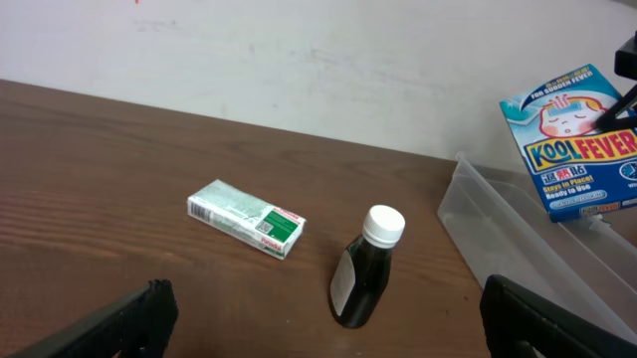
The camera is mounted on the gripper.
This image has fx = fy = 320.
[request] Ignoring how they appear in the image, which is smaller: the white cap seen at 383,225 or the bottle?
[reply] The white cap.
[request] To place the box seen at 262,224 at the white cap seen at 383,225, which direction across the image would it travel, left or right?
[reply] Right.
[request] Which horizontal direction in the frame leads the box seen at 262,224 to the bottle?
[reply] Right.
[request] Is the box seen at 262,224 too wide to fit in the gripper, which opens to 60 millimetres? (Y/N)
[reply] N.
